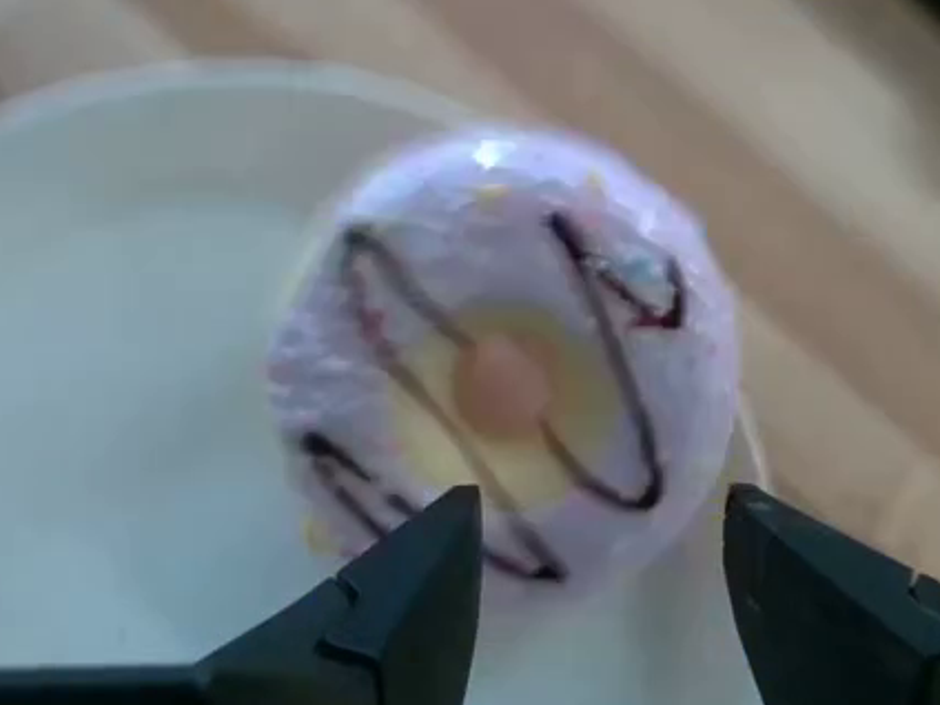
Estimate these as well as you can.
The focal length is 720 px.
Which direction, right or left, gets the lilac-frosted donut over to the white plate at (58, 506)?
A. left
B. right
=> A. left
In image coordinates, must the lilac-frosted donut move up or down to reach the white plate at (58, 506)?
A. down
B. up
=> A. down
